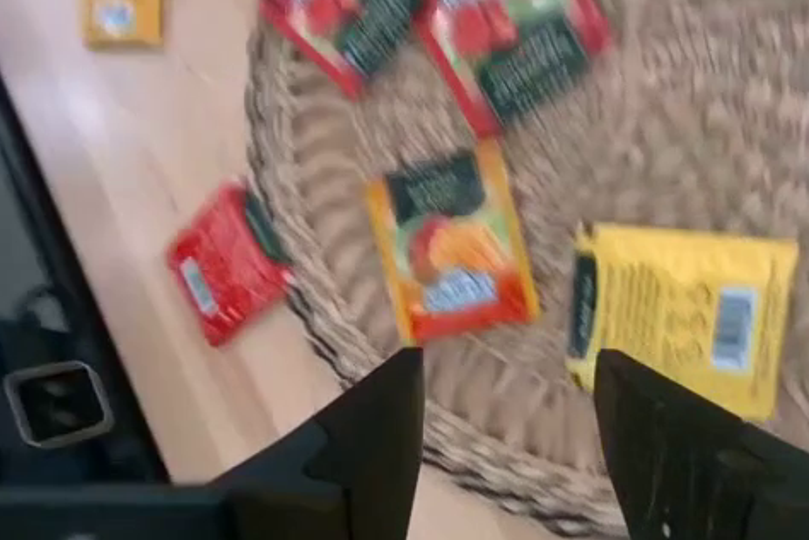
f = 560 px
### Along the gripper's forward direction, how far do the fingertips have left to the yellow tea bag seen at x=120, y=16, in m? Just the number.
0.255

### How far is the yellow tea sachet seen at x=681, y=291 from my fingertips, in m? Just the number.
0.118

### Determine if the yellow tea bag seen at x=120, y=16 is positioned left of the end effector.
yep

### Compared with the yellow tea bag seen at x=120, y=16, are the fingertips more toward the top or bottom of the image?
bottom

